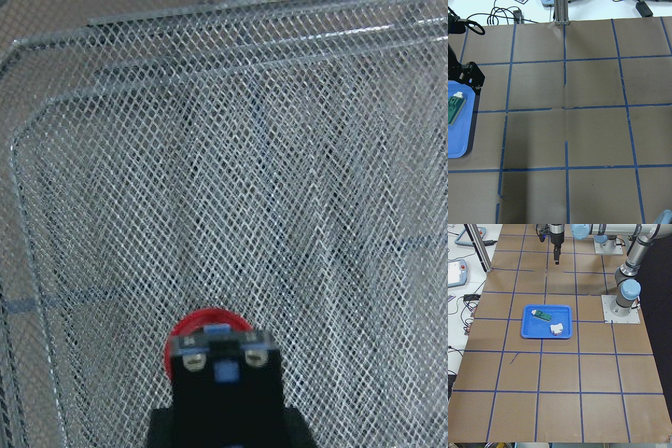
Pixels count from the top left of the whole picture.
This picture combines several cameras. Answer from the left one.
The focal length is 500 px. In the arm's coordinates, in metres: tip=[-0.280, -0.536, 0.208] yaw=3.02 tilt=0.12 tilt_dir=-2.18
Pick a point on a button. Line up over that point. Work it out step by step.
Button: pixel (220, 377)
Going straight down, the gripper lands at: (225, 438)
Error right in the image ~ -0.004 m
Error up in the image ~ 0.026 m
Image right, in the arm's axes = (cos(yaw), sin(yaw)) = (cos(3.02), sin(3.02)) = (-0.993, 0.121)
Image up, in the arm's axes = (-sin(yaw), cos(yaw)) = (-0.121, -0.993)
Move = error right * image right + error up * image up = -0.004 * (-0.993, 0.121) + 0.026 * (-0.121, -0.993) = (0.001, -0.026) m
Goal = tip + move = (-0.280, -0.536) + (0.001, -0.026) = (-0.279, -0.562) m
Distance to move = sqrt(0.001**2 + (-0.026)**2) = 0.026 m
Lined up before the move (within 0.02 m)? 0.026 >= 0.02, so no
